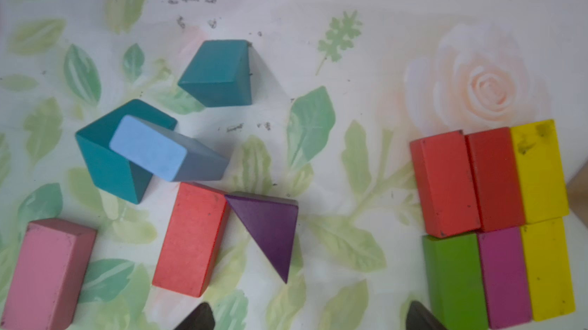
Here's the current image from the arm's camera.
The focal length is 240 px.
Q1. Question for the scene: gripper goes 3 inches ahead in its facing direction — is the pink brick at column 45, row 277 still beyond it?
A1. No.

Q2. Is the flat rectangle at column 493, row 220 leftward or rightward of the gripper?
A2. right

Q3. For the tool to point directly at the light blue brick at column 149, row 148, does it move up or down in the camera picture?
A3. up

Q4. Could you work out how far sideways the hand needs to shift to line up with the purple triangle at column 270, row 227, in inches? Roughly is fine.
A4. left by 1

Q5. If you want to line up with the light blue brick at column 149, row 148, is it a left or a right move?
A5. left

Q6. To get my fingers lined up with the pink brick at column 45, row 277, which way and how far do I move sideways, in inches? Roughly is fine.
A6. left by 6

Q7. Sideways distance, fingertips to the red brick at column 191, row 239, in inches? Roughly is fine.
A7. left by 3

